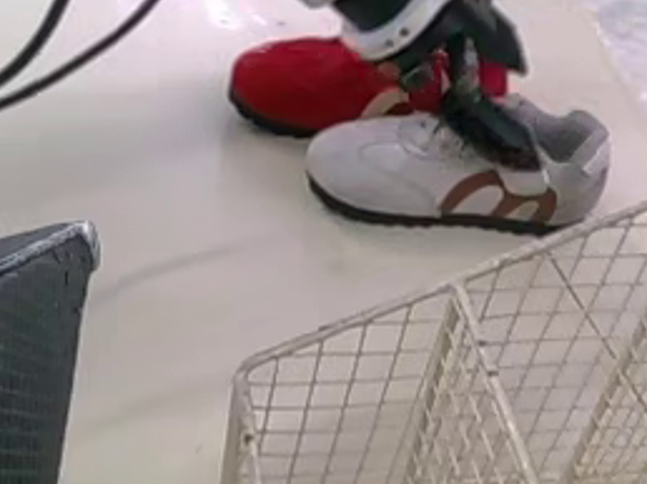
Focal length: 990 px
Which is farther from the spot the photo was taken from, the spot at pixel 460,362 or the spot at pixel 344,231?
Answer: the spot at pixel 344,231
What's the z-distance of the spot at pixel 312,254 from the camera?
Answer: roughly 510 mm
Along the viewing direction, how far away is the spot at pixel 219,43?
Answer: roughly 645 mm
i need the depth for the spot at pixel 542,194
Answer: roughly 519 mm
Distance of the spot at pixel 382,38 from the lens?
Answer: roughly 464 mm
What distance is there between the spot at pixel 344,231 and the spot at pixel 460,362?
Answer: roughly 230 mm
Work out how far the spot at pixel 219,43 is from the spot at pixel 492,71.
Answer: roughly 210 mm
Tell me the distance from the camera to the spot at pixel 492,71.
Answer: roughly 514 mm
